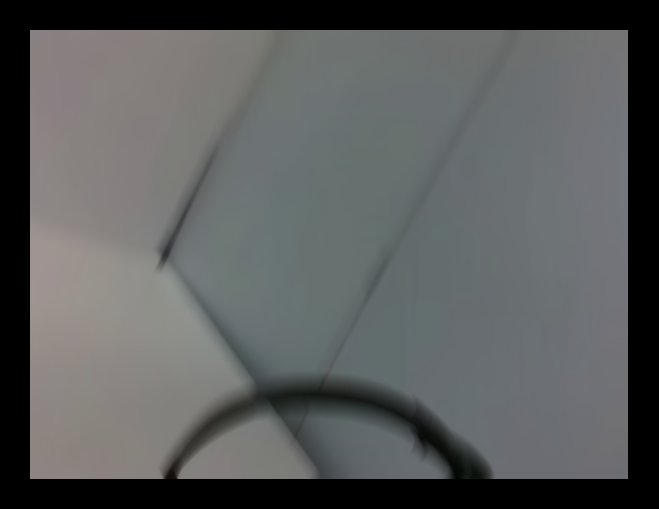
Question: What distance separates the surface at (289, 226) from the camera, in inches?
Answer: 25.5

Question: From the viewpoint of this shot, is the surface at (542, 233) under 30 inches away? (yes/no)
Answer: Yes.

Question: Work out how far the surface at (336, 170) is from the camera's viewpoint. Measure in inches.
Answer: 24.1

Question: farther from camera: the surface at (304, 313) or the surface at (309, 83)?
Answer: surface at (309, 83)

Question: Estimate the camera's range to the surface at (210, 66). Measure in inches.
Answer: 29.3

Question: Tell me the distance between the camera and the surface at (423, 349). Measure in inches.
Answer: 18.7

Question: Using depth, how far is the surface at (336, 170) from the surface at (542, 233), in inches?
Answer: 10.1

